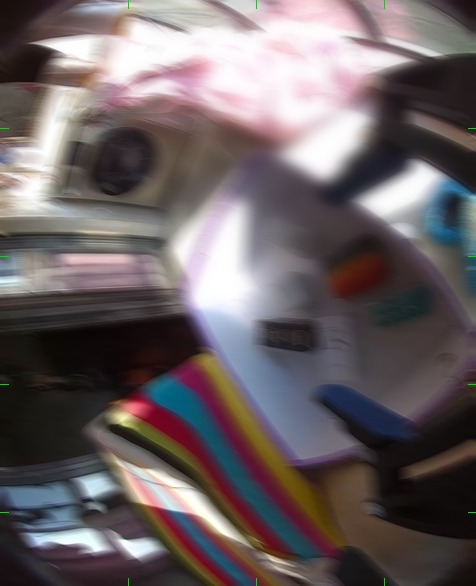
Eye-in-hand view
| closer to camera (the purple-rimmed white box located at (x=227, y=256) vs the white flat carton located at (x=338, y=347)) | the white flat carton |
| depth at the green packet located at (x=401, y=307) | 8.3 inches |
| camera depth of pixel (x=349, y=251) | 9.7 inches |
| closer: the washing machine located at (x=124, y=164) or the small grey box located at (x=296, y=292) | the small grey box |
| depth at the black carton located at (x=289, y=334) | 11.9 inches |
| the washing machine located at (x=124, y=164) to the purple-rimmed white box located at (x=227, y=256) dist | 51.9 inches |
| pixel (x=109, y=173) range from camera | 41.4 inches |
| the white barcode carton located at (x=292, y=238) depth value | 11.3 inches |
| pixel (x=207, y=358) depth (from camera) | 10.0 inches |
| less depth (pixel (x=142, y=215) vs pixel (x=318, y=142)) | pixel (x=318, y=142) |
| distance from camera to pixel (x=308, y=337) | 11.2 inches |
